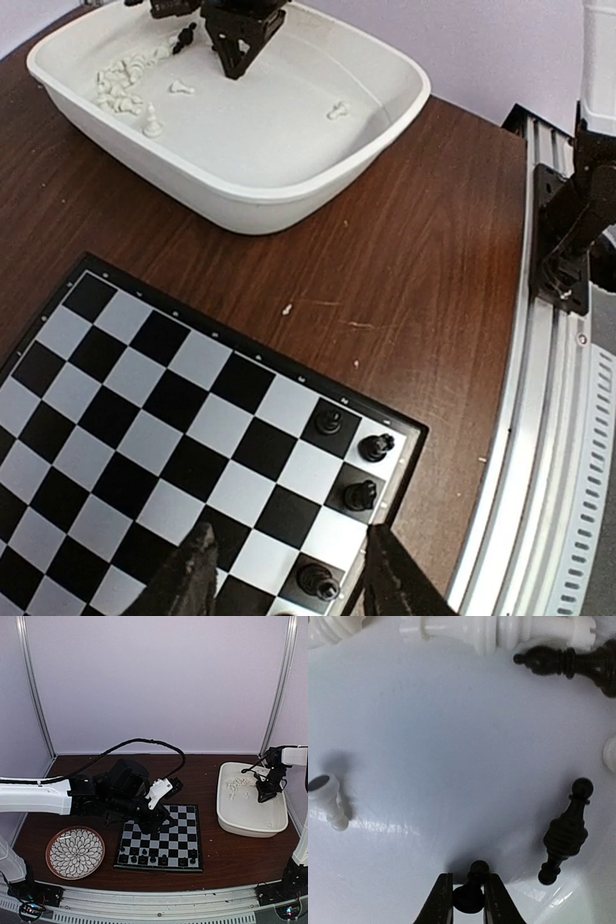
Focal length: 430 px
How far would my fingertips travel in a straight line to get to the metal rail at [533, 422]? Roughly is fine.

0.29 m

